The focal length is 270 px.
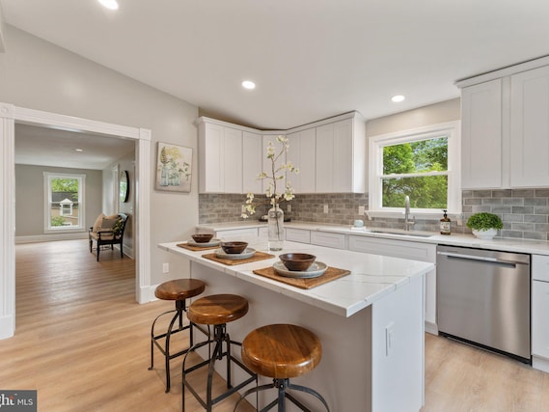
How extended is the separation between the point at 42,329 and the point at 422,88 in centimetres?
453

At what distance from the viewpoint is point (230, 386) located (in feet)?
5.94

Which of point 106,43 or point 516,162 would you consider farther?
point 106,43

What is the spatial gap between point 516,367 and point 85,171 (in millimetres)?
11281

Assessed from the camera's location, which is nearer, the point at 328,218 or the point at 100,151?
the point at 328,218

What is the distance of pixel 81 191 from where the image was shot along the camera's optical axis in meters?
9.19

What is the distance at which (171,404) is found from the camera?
1.68 meters

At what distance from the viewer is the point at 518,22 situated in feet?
5.94

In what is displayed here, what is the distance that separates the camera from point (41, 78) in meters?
2.77

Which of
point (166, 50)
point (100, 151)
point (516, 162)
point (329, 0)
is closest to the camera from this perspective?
point (329, 0)

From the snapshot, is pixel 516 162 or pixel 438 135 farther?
pixel 438 135

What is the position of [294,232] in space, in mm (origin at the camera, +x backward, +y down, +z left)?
(-3839, 376, -295)

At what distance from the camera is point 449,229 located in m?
2.77

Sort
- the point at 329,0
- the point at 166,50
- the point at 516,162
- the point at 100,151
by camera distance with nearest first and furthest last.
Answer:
1. the point at 329,0
2. the point at 516,162
3. the point at 166,50
4. the point at 100,151

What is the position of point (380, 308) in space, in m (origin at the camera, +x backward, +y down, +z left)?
(-1.15, 0.44, -0.46)

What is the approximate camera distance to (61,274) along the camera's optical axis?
4633 mm

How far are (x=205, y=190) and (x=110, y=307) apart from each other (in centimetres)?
184

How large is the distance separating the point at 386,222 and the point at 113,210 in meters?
7.71

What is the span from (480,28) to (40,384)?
3991 millimetres

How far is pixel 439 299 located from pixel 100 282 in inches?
181

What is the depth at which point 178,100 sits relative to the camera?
373cm

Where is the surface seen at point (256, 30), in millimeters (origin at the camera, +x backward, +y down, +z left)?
(-2265, -1487, 154)

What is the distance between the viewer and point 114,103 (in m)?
3.22
